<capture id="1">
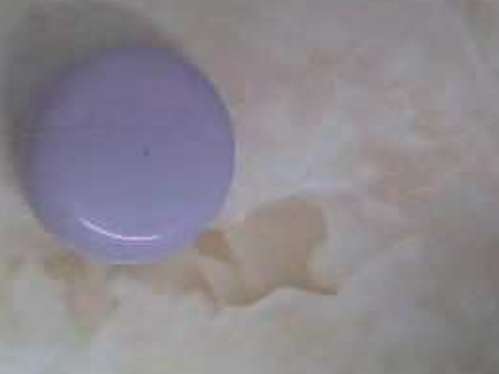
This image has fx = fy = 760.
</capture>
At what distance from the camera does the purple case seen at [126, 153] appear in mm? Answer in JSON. {"answer_mm": 166}
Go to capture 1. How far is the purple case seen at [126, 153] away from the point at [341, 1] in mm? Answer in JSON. {"answer_mm": 85}
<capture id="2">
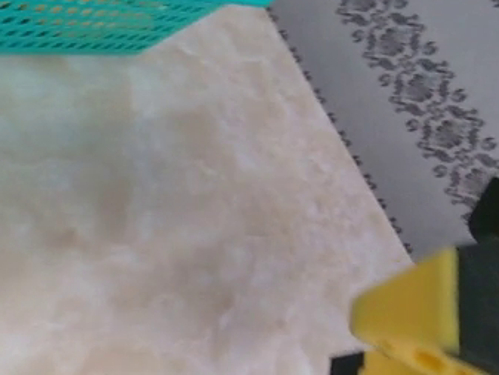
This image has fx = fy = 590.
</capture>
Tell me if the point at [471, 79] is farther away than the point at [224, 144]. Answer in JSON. {"answer": true}
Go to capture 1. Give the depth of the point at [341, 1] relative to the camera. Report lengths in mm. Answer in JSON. {"answer_mm": 213}
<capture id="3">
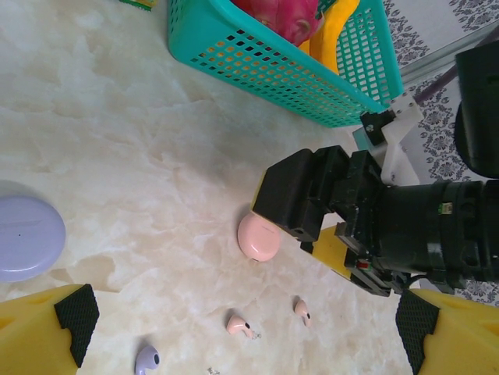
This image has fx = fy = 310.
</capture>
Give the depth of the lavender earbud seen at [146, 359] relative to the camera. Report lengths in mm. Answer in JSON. {"answer_mm": 207}
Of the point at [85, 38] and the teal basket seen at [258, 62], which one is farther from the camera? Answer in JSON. {"answer": "teal basket seen at [258, 62]"}
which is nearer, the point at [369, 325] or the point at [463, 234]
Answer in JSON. {"answer": "point at [463, 234]"}
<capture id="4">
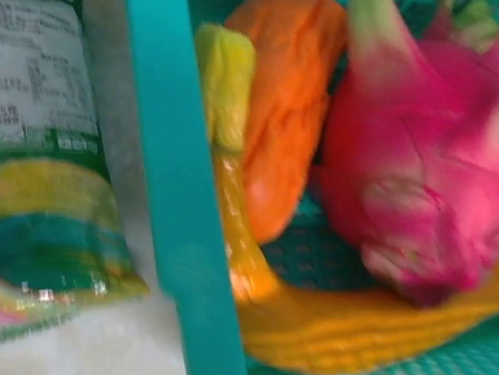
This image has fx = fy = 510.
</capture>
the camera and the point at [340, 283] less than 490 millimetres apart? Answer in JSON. {"answer": true}
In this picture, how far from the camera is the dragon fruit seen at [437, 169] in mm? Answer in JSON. {"answer_mm": 194}
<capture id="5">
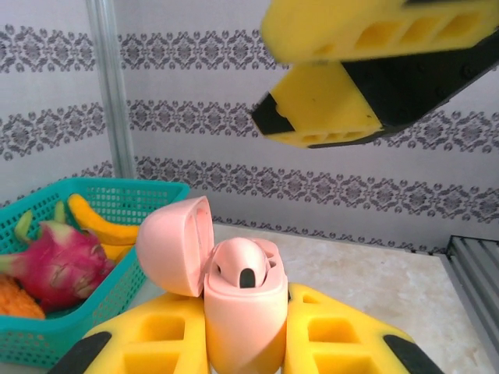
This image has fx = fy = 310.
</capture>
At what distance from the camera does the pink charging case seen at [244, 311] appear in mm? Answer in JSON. {"answer_mm": 65}
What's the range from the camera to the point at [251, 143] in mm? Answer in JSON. {"answer_mm": 649}
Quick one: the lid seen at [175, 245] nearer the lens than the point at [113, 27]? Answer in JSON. {"answer": true}
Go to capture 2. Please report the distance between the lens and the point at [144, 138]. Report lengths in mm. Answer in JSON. {"answer_mm": 400}
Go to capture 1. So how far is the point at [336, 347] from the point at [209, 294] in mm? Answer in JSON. {"answer_mm": 42}
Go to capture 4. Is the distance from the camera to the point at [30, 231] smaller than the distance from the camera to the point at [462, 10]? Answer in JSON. {"answer": true}
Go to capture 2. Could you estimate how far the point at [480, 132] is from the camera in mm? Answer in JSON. {"answer_mm": 642}
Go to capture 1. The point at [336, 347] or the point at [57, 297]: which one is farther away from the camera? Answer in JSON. {"answer": "point at [336, 347]"}
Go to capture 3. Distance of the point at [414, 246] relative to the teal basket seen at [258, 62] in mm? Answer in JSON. {"answer_mm": 208}
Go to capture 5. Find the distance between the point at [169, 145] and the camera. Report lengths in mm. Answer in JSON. {"answer_mm": 708}
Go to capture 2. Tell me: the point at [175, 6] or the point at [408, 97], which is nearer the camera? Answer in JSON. {"answer": "point at [175, 6]"}
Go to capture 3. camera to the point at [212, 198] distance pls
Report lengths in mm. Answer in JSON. {"answer_mm": 293}
